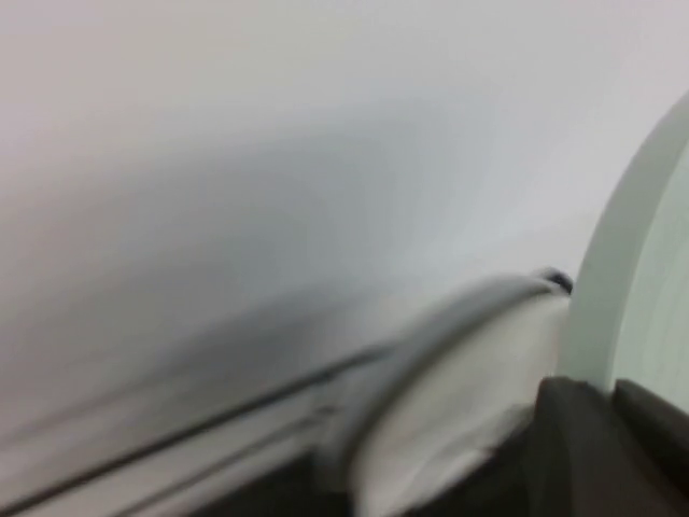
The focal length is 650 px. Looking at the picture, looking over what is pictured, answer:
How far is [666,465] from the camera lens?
0.299 ft

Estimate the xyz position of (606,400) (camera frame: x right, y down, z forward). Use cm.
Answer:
(4.2, 2.0, 10.5)

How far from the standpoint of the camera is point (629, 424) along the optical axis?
0.100 metres

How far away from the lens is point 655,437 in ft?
0.308

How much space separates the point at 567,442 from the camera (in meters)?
0.092

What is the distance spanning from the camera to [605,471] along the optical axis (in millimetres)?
84

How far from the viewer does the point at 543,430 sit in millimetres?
108

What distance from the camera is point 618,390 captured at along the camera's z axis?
0.350 ft

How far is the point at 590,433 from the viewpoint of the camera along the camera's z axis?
0.303 feet

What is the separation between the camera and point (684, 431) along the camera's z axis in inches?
3.69
